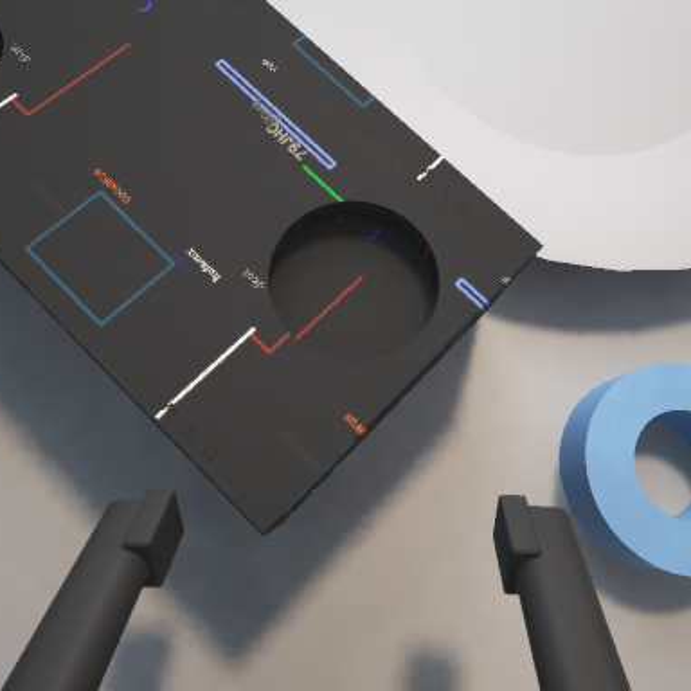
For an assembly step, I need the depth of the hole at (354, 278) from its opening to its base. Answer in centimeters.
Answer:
0.8 cm
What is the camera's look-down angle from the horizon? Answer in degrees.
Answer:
75°
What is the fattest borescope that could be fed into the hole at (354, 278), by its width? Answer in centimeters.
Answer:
3.9 cm
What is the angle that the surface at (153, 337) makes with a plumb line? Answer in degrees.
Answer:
90°
